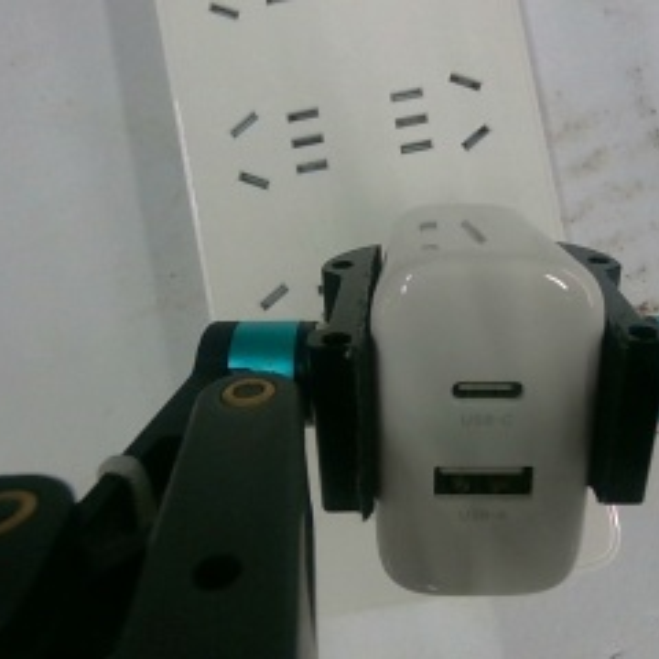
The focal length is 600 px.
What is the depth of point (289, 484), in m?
0.06
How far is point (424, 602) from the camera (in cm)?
16.7
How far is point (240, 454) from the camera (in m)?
0.06
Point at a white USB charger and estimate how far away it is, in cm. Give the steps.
Location: (487, 413)
Opposite edges: (378, 391), (592, 413)
Size in the image = sqrt((592 - 378)^2 + (413 - 391)^2) = 215 px
Physical size ≈ 3.1 cm
Depth = focal length * physical size / size in the image = 600 * 3.1 / 215 = 8.7 cm
